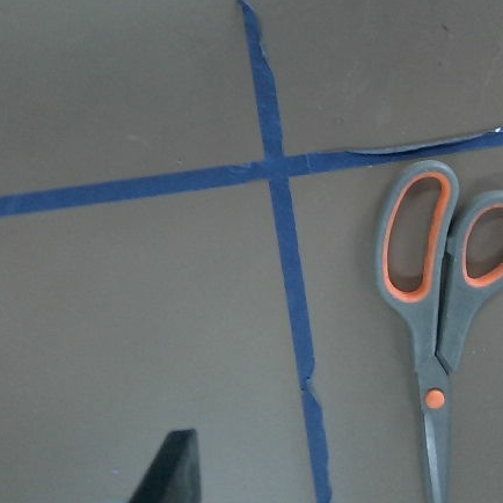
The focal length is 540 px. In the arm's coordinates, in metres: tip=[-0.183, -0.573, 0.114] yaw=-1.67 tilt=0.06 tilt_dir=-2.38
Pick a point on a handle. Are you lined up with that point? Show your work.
Handle: pixel (417, 305)
Where the gripper would land: (333, 326)
Offset right in the picture: about 0.042 m
Offset up in the picture: about 0.011 m
Picture right, in the arm's axes = (cos(yaw), sin(yaw)) = (cos(-1.67), sin(-1.67)) = (-0.099, -0.995)
Picture up, in the arm's axes = (-sin(yaw), cos(yaw)) = (0.995, -0.099)
Move = offset right * picture right + offset up * picture up = 0.042 * (-0.099, -0.995) + 0.011 * (0.995, -0.099) = (0.007, -0.043) m
New position = tip + move = (-0.183, -0.573) + (0.007, -0.043) = (-0.176, -0.616) m
Distance to move = sqrt(0.007^2 + (-0.043)^2) = 0.044 m
Lined up (within 0.02 m)? 0.044 >= 0.02, so no
